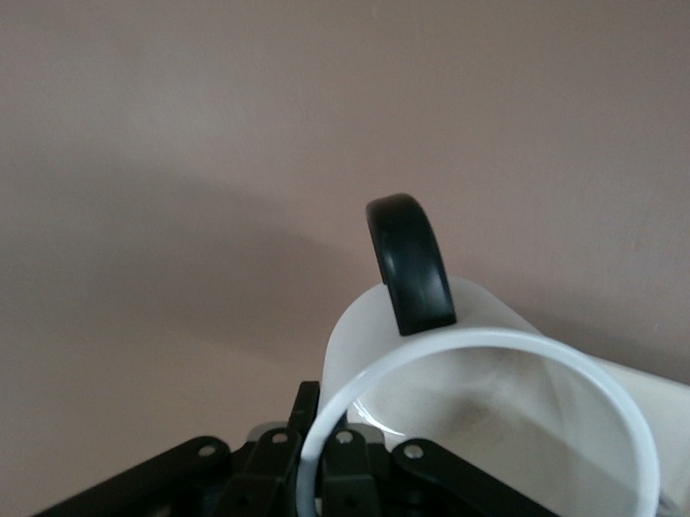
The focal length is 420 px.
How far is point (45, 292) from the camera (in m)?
0.38
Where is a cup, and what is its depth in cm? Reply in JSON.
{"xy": [478, 360], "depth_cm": 18.8}
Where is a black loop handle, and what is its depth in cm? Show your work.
Position in the image: (408, 255)
Edge pixels: (392, 195), (427, 328)
Size in the image = √((427 − 392)² + (328 − 195)²) = 138 px
Actual size ≈ 3.9 cm
Depth = focal length × actual size ÷ size in the image = 420 × 3.9 ÷ 138 = 11.9 cm
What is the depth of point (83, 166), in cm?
36.2
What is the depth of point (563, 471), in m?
0.15
